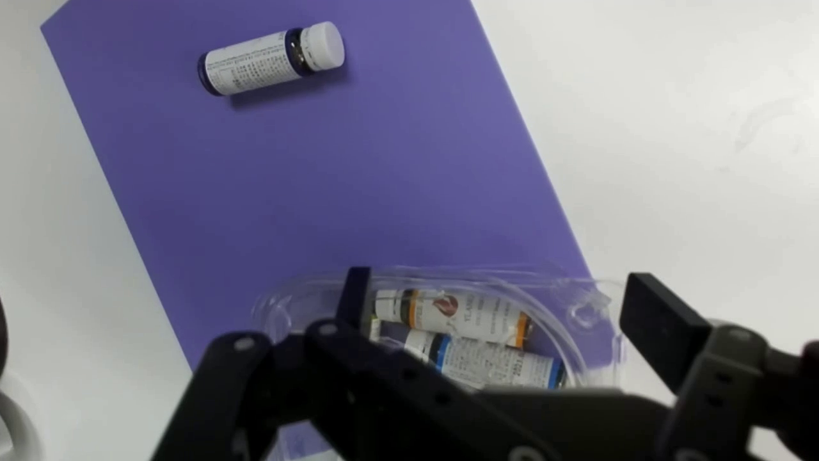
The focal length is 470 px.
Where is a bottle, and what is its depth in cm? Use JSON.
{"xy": [271, 59], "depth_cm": 24.0}
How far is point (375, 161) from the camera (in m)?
0.257
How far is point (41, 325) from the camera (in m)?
0.361
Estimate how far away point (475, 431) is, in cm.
7.5
